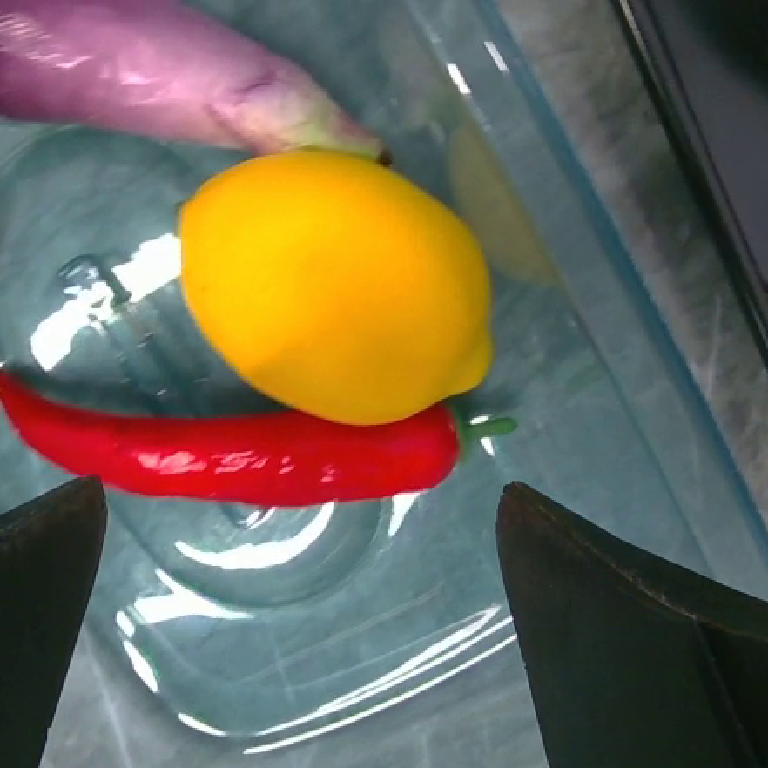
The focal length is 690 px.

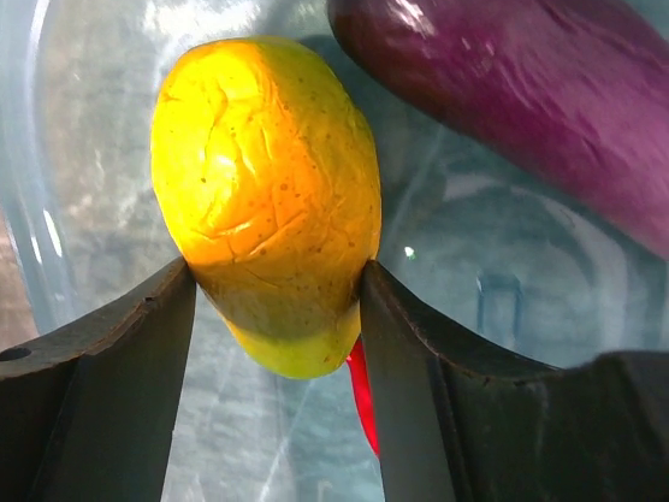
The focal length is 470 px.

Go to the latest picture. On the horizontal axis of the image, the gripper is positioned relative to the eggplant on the left.
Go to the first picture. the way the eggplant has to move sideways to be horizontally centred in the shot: right.
